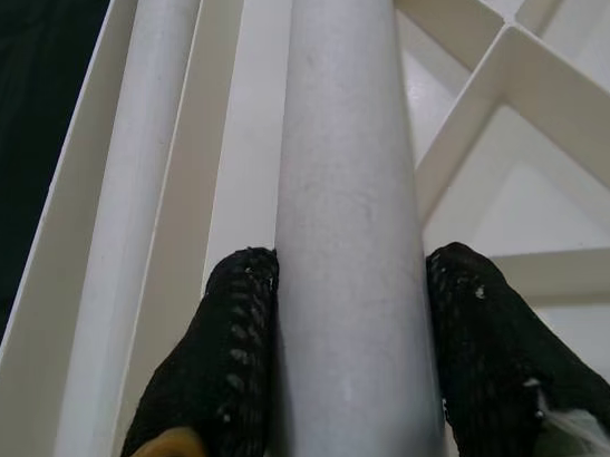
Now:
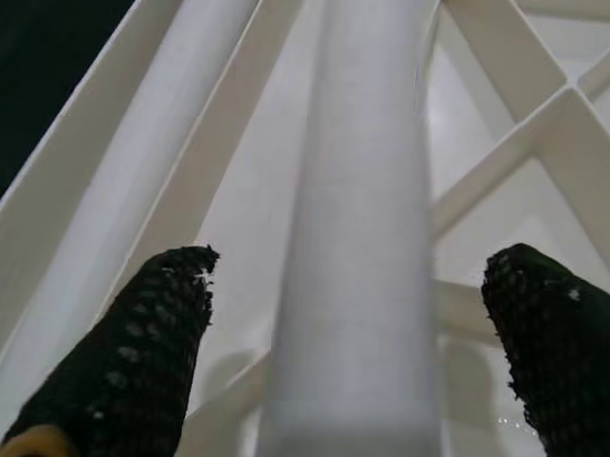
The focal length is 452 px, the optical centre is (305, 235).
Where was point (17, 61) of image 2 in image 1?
out of view
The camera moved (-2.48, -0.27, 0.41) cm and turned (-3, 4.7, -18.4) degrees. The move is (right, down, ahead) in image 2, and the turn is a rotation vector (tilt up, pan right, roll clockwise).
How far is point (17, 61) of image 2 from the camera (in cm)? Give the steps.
In image 1: out of view, so can't triangulate
Depth ≈ 18.6 cm
